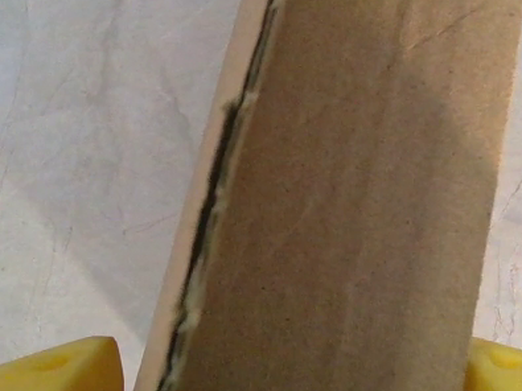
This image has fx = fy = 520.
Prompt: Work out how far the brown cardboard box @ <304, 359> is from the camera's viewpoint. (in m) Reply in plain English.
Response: From the look of it, the brown cardboard box is 0.073 m from the camera.

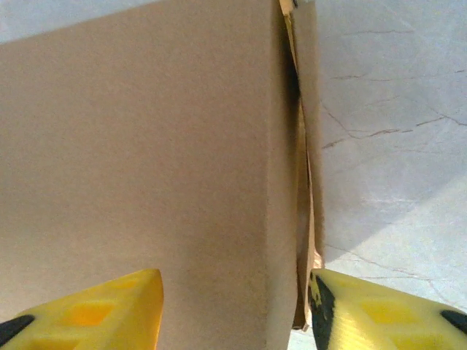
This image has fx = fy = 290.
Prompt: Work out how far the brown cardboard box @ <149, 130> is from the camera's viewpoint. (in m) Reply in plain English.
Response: From the look of it, the brown cardboard box @ <149, 130> is 0.139 m from the camera.

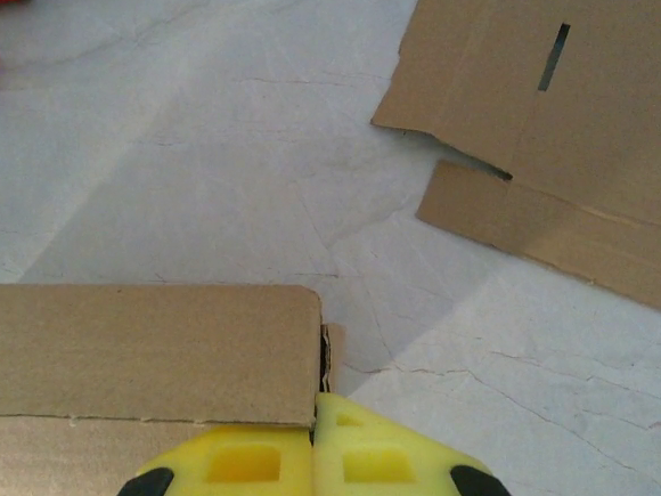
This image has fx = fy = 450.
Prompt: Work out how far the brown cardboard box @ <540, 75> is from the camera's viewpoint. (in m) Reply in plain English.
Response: From the look of it, the brown cardboard box @ <540, 75> is 0.237 m from the camera.

